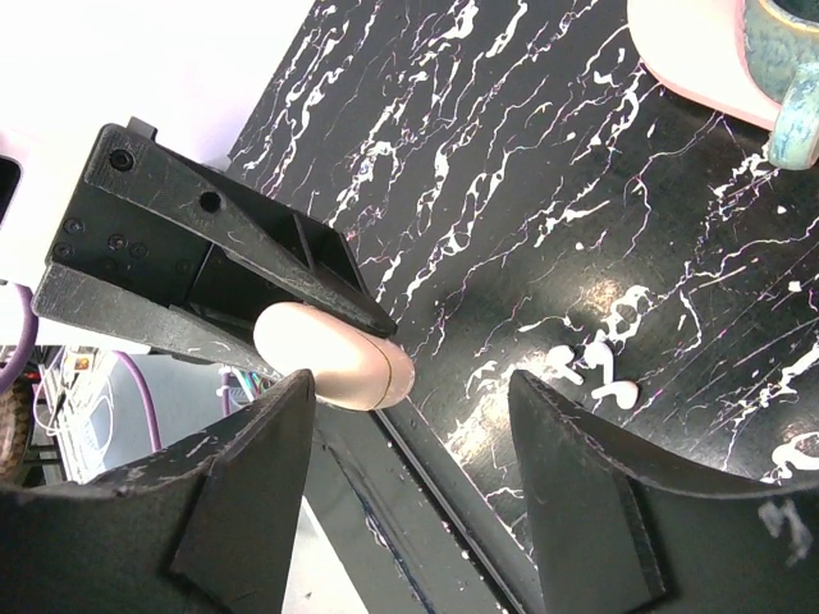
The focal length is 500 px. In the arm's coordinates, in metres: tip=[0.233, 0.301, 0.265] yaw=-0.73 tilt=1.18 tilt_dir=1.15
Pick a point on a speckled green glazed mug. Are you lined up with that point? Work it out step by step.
Speckled green glazed mug: pixel (781, 26)
Spot straight below the gripper: (622, 400)
Gap right in the image ≈ 0.111 m
Gap up in the image ≈ 0.161 m
Image right, in the arm's axes = (cos(yaw), sin(yaw)) = (cos(-0.73), sin(-0.73)) = (0.745, -0.667)
Image up, in the arm's axes = (-sin(yaw), cos(yaw)) = (0.667, 0.745)
Move = gap right * image right + gap up * image up = 0.111 * (0.745, -0.667) + 0.161 * (0.667, 0.745) = (0.190, 0.046) m
Goal = tip + move = (0.233, 0.301) + (0.190, 0.046) = (0.423, 0.347) m
Length of the move = sqrt(0.190^2 + 0.046^2) = 0.195 m
Lined up (within 0.02 m)? 0.195 >= 0.02, so no
